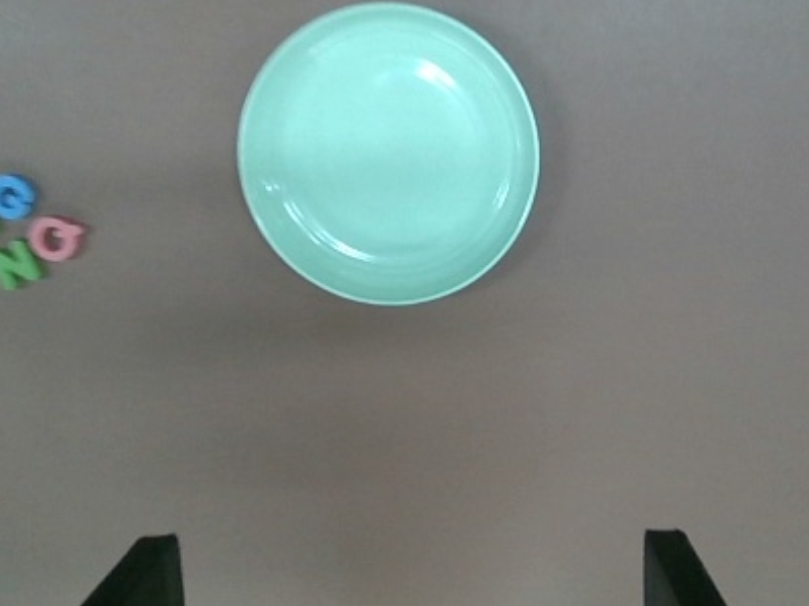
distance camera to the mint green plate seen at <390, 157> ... 53.7 cm.
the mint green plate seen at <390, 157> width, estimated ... 19.8 cm.
